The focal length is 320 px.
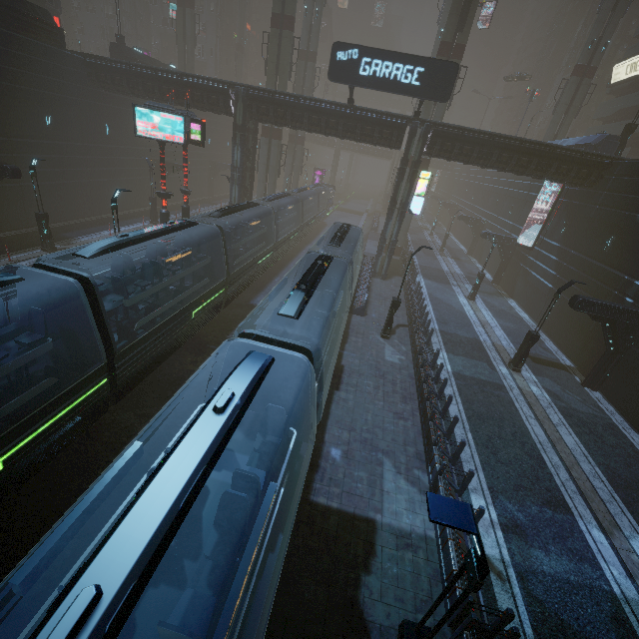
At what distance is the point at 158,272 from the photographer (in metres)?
12.4

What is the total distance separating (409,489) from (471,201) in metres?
53.2

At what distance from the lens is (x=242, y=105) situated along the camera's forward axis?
24422mm

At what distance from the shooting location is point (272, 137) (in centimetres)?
3381

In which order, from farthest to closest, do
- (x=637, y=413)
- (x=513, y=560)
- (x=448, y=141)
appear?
1. (x=448, y=141)
2. (x=637, y=413)
3. (x=513, y=560)

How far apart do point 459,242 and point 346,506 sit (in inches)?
2047

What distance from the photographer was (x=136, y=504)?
3.51 meters

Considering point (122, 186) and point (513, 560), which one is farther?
point (122, 186)

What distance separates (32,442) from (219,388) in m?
6.50

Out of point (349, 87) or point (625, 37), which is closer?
point (349, 87)

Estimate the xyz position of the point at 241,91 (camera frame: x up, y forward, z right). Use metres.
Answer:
(17.28, 24.20, -5.94)

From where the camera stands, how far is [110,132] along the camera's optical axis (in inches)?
1134

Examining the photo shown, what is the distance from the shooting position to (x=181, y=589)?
4.57 meters

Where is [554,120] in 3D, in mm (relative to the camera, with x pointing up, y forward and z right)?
(23106, 37062, 27276)

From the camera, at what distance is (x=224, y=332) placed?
60.0ft

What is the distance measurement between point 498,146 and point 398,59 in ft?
29.2

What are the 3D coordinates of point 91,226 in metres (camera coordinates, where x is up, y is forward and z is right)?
(7.83, 26.80, -19.13)

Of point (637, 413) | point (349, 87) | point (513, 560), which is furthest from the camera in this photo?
point (349, 87)

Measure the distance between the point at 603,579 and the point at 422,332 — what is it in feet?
41.8

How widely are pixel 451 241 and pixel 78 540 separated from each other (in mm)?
55111

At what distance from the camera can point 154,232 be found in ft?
40.4

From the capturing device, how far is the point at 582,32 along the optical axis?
178 ft

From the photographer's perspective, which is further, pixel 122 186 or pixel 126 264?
pixel 122 186
